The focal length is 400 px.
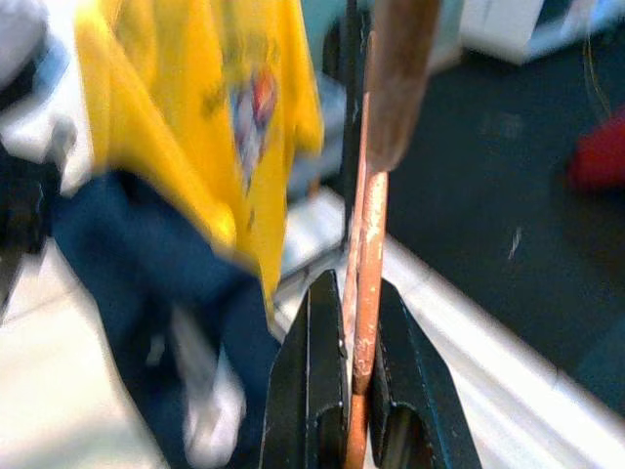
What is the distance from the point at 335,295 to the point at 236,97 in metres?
0.441

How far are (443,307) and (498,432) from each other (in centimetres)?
26.9

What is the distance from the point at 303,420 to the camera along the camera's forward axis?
0.064 m

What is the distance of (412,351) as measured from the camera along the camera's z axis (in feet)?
0.244

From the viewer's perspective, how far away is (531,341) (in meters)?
0.885

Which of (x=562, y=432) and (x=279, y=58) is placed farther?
(x=562, y=432)

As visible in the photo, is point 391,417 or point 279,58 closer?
point 391,417

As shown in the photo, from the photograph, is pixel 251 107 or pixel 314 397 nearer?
pixel 314 397

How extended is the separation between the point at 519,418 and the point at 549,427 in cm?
5.6

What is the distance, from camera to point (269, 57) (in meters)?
0.492

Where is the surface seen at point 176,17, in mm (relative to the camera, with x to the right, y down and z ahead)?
(-135, -209, 393)

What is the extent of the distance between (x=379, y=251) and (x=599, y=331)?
1.039m

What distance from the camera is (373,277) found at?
73 mm

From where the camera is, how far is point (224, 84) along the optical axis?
0.458 metres

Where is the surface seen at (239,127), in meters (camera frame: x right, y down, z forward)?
(-0.093, -0.129, 0.508)

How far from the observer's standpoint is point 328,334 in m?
0.076

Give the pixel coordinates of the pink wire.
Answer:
(364, 264)

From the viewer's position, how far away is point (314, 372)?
2.76 inches
